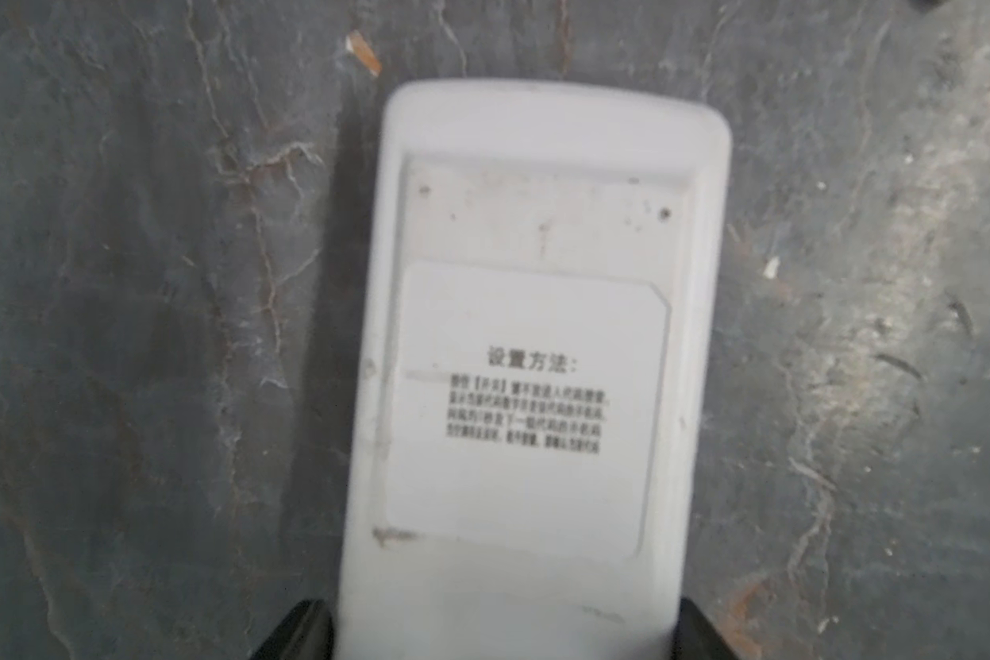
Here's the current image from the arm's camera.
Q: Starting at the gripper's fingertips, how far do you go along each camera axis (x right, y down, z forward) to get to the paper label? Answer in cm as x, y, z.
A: (0.6, -4.0, -1.2)
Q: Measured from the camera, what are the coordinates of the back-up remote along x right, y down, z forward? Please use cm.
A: (0.8, -2.7, 8.1)
